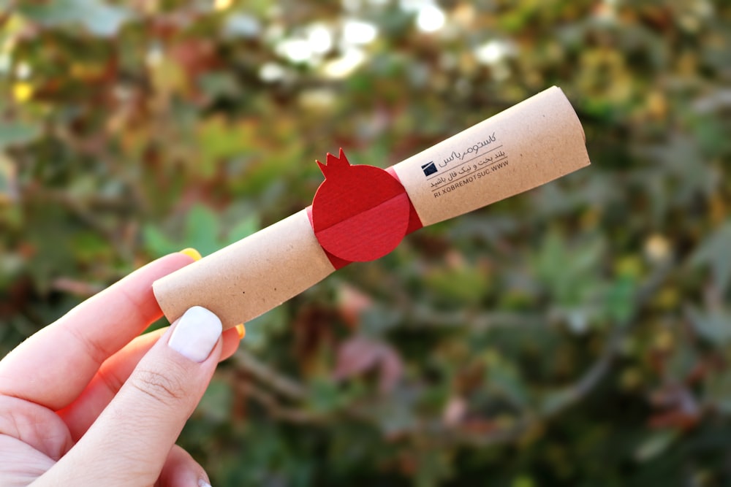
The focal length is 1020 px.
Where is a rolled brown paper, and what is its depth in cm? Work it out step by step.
Position in the image: (428, 188)
Edge pixels: (164, 311), (577, 121)
Size in pixels = sqrt((577 - 164)^2 + (311 - 121)^2) = 455 px
Physical size: about 11.2 cm
Distance = focal length * physical size / size in pixels = 1020 * 11.2 / 455 = 25.1 cm
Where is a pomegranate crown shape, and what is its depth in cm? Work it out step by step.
Position in the image: (359, 210)
Edge pixels: (330, 153), (381, 255)
Size in pixels = sqrt((381 - 330)^2 + (255 - 153)^2) = 114 px
Physical size: about 2.8 cm
Distance = focal length * physical size / size in pixels = 1020 * 2.8 / 114 = 25.1 cm
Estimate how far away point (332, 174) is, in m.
0.249
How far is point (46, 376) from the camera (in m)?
0.264
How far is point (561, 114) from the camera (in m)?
0.244
